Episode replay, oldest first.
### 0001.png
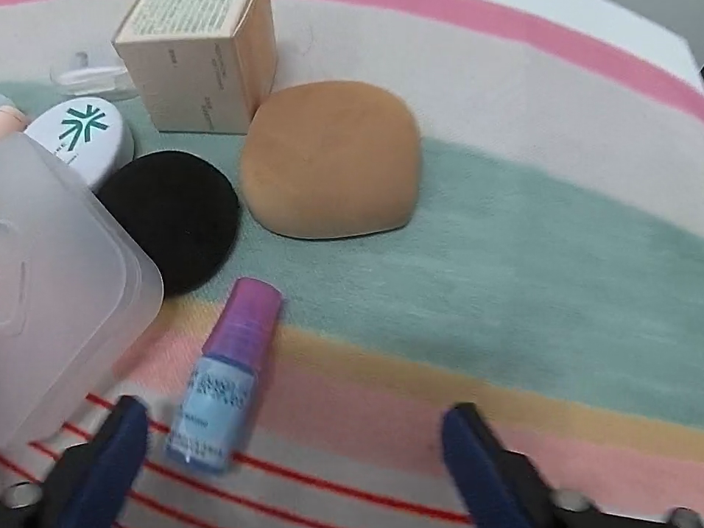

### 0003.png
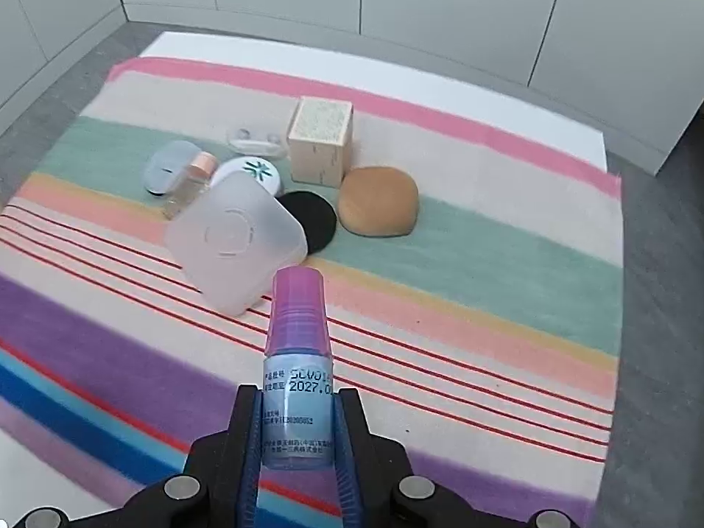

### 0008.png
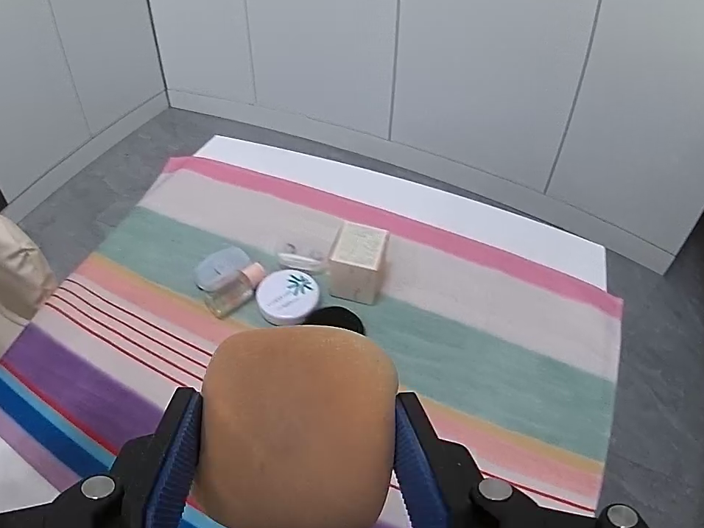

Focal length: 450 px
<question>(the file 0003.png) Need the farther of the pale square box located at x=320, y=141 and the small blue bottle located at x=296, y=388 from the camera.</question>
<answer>The pale square box</answer>
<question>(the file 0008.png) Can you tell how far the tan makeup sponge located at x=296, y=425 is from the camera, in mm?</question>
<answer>106 millimetres</answer>
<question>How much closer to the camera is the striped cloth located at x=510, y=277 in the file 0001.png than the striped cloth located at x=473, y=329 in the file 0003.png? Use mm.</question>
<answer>156 millimetres</answer>
